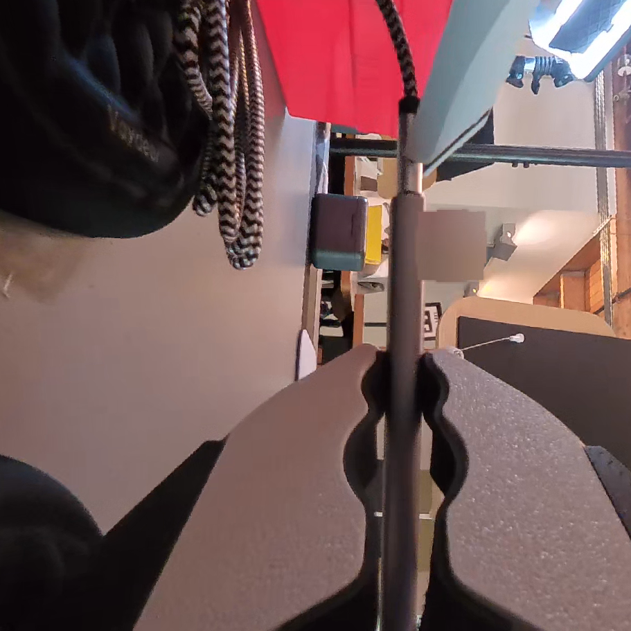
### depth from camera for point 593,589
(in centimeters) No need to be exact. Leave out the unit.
6

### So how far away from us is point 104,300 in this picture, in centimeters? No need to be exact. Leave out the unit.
16

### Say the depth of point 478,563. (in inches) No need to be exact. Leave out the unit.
3

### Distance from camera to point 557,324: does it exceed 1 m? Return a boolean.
false

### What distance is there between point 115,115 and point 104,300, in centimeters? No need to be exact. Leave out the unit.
5

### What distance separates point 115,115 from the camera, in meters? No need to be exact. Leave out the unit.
0.12

